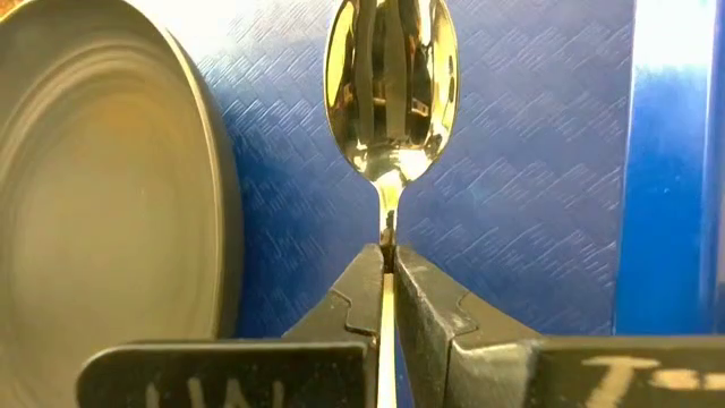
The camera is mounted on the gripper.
<question>Find the distance between the surface at (414, 226) and the spoon at (391, 91). No need to be exact.</question>
<answer>roughly 6 cm</answer>
<question>Range to the surface at (433, 130)? No need to be exact.</question>
<answer>About 10 cm from the camera.</answer>
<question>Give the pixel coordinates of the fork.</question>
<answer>I can't spot any fork.</answer>
<question>closer to camera: the surface at (284, 184) or the surface at (462, 146)?</question>
<answer>The surface at (462, 146) is closer.</answer>
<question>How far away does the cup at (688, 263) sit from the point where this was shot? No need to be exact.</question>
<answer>No cup in view, so I can't say.</answer>
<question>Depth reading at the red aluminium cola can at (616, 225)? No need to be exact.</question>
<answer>No red aluminium cola can in view, so I can't say.</answer>
<question>How far from the camera would you say the plate at (103, 193) is? No need to be exact.</question>
<answer>That's 21 cm.</answer>
